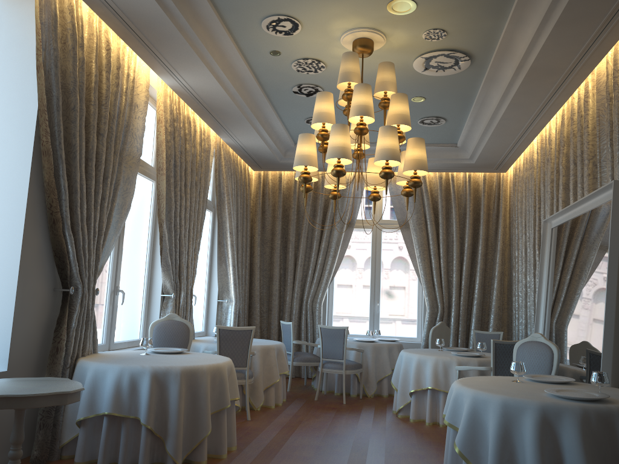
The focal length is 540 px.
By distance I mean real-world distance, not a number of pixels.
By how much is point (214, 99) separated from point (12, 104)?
290 centimetres

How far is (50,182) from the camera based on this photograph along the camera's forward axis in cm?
467

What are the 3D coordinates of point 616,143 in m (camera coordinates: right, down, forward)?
(3.05, -0.88, 5.33)

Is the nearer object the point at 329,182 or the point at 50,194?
the point at 50,194

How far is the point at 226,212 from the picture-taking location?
9.22m

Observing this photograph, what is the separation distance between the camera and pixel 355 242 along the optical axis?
17.4m

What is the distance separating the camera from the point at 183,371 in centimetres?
462

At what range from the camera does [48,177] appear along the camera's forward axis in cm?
466

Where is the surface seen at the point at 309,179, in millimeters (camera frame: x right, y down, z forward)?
(-3, -526, 5388)

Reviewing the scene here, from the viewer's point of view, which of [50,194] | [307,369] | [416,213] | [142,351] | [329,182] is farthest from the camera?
[416,213]

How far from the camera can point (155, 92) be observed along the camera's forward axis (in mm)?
6990

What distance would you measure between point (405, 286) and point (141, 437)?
1329cm

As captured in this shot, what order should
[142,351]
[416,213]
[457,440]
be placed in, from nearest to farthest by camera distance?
[457,440], [142,351], [416,213]

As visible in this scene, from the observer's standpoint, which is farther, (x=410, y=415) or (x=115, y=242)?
(x=410, y=415)

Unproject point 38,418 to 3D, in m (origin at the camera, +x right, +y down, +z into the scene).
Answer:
(-2.30, 1.59, 4.55)

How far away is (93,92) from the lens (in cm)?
522

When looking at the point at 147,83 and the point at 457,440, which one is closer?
the point at 457,440

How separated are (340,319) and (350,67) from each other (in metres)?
12.5

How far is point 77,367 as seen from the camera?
474 centimetres

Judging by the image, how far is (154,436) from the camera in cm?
453

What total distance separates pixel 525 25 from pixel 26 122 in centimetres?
477

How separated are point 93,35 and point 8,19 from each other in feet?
2.46

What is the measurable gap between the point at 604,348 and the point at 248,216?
23.6 ft
